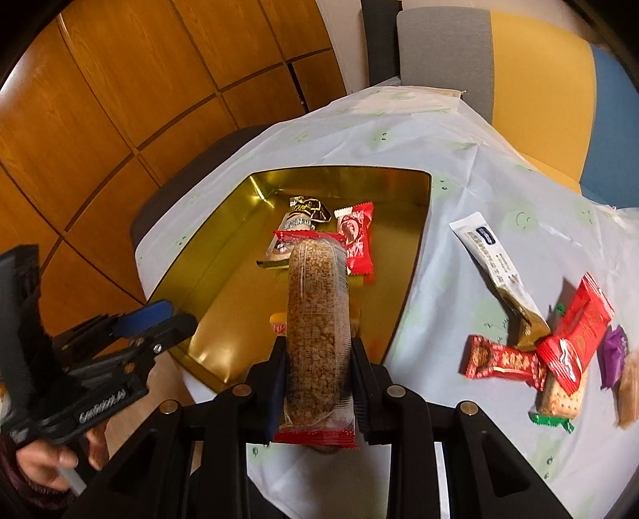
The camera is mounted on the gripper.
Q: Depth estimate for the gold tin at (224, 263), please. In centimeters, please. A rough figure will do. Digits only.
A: 33
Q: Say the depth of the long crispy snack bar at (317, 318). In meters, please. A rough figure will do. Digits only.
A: 0.11
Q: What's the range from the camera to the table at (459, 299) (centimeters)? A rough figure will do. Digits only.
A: 20
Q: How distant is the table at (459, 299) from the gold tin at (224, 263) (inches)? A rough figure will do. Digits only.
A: 11
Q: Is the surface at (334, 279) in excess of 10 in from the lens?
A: no
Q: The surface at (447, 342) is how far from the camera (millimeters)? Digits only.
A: 182
